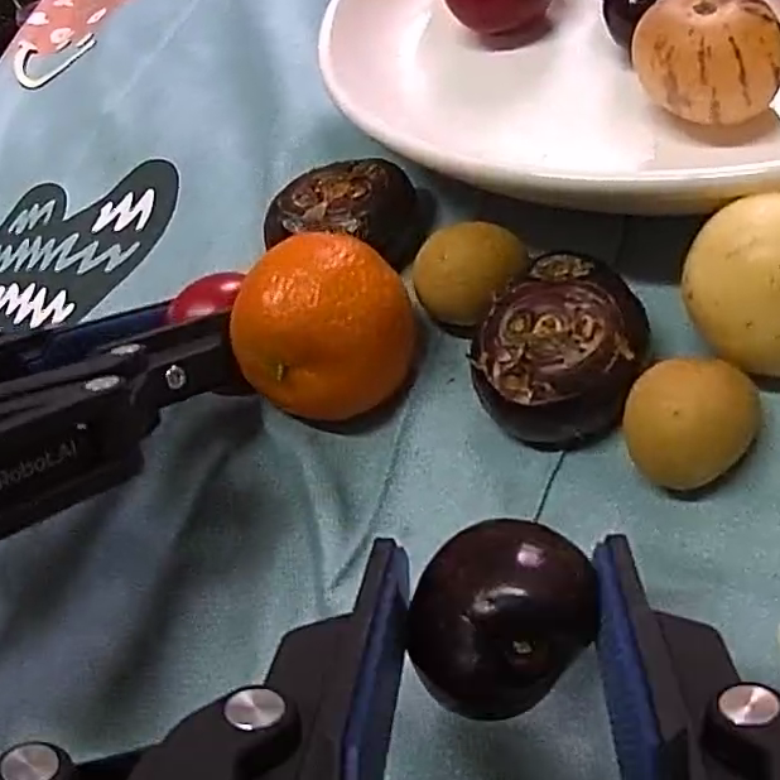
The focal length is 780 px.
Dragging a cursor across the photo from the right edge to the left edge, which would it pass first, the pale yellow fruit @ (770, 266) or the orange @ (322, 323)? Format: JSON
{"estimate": "the pale yellow fruit"}
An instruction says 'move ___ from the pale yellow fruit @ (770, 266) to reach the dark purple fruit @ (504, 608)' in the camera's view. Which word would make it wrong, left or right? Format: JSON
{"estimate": "right"}
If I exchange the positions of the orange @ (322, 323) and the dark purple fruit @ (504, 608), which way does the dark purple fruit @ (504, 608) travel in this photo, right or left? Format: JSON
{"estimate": "left"}
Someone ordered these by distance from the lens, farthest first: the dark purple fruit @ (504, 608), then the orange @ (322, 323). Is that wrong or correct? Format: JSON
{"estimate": "wrong"}
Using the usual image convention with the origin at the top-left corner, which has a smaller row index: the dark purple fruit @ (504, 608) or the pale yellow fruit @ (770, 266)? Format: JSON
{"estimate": "the pale yellow fruit"}
